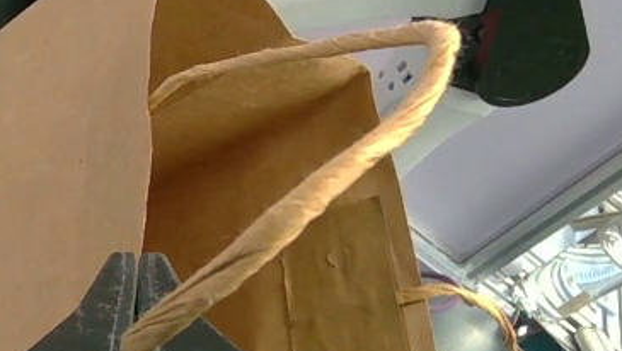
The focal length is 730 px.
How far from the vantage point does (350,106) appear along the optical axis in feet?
0.929

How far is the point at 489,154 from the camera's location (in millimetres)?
905

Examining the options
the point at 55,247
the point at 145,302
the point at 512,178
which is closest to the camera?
the point at 145,302

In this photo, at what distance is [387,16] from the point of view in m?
0.415

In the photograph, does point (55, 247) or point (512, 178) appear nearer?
point (55, 247)

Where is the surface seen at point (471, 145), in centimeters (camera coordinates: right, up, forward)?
(17.8, 3.5, 90.4)

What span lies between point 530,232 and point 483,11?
544 millimetres

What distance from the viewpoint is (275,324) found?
0.266m

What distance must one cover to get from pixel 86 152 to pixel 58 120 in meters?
0.021

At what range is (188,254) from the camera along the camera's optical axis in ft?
0.971

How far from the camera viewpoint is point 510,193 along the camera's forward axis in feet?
3.041

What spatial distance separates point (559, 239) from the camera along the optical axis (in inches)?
39.06

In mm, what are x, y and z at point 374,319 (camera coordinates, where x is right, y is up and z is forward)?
(19, -47, 251)

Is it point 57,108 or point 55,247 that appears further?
point 57,108

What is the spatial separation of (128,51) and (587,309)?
3.282ft

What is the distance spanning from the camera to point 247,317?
271 millimetres

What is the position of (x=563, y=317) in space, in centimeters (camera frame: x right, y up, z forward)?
(31.4, -18.2, 102.9)

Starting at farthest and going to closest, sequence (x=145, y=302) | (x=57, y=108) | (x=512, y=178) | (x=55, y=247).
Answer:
(x=512, y=178), (x=57, y=108), (x=55, y=247), (x=145, y=302)

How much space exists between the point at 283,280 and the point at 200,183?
0.062 meters

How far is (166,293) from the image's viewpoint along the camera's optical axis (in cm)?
11.4

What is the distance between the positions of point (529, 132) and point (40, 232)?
77.6cm

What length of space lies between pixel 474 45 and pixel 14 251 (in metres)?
0.335
